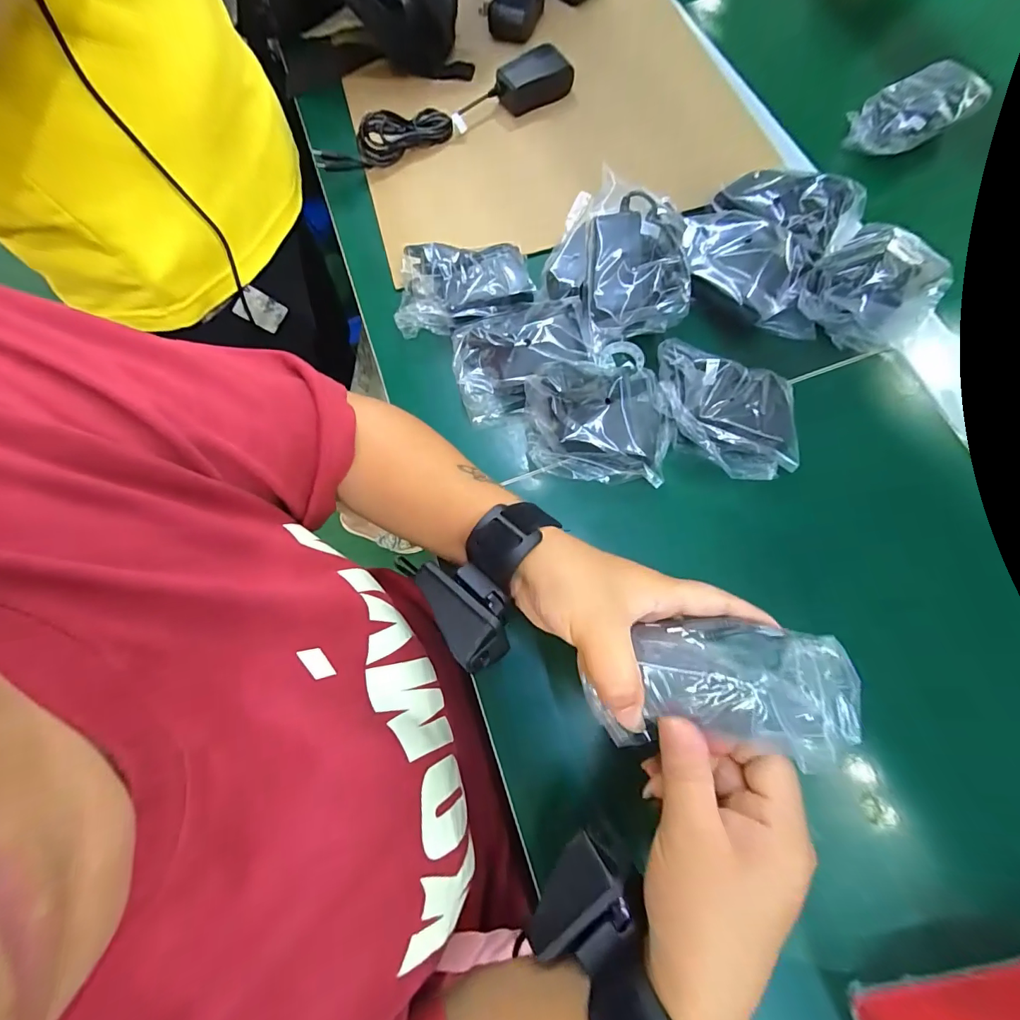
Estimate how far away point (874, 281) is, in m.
0.321
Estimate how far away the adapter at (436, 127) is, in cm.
44.3
